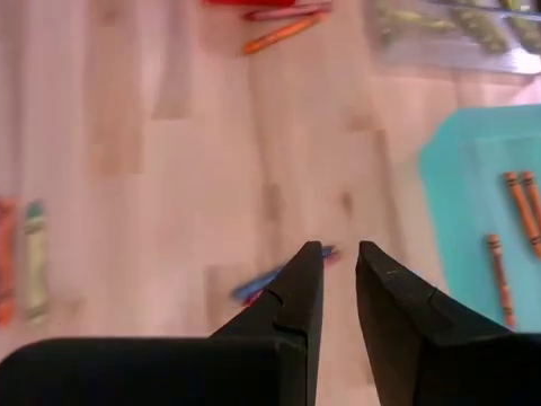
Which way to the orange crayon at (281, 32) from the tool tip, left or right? Left
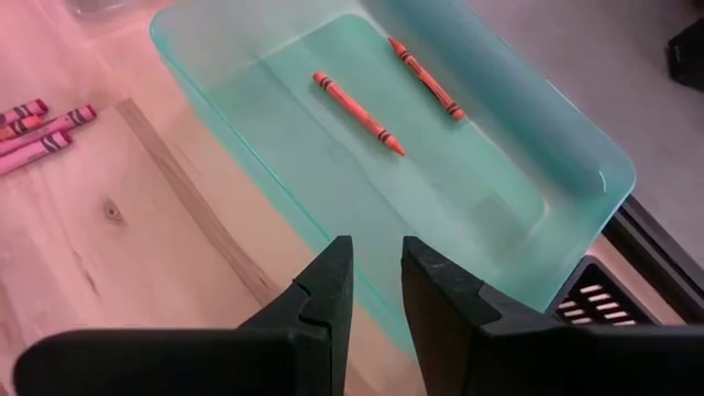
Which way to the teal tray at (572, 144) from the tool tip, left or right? Right
